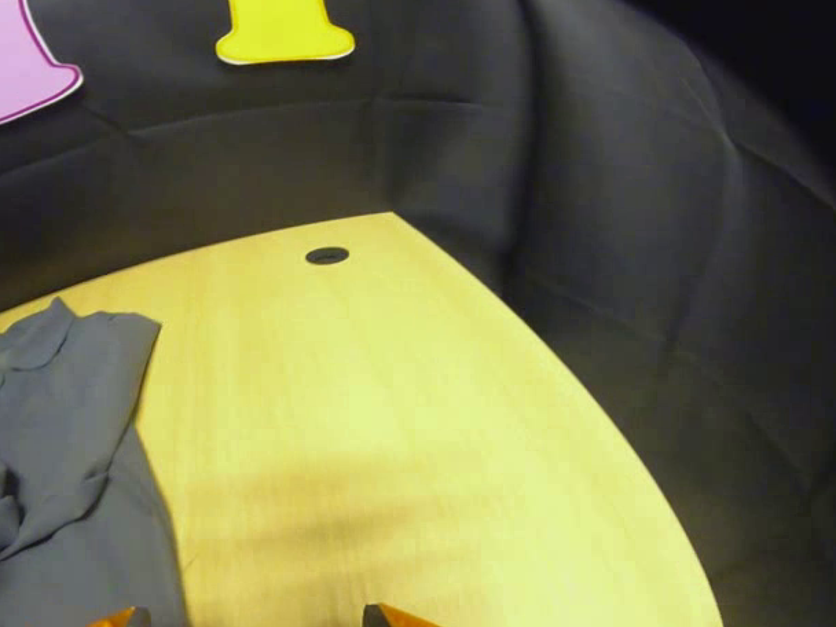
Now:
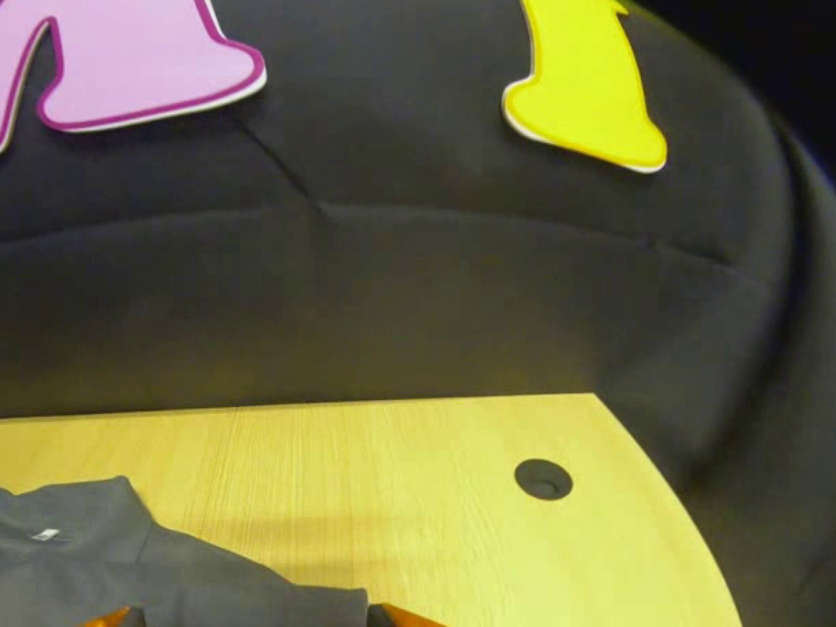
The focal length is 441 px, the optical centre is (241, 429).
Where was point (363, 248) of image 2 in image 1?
[162, 149]
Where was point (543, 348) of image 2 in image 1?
[318, 185]
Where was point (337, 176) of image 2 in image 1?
[134, 116]
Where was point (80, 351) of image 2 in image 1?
[14, 252]
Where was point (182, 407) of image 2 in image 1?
[87, 278]
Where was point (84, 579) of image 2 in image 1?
[30, 361]
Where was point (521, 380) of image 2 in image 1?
[313, 211]
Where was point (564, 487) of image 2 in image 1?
[342, 263]
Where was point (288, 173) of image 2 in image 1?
[107, 121]
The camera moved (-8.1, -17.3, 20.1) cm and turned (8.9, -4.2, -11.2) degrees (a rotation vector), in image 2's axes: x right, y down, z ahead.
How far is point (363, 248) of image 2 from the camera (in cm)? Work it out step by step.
In image 1: (162, 149)
Lens distortion: too large to triangulate
Depth ≈ 28.2 cm
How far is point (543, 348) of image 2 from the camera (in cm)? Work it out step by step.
In image 1: (318, 185)
Lens distortion: too large to triangulate
Depth ≈ 33.8 cm
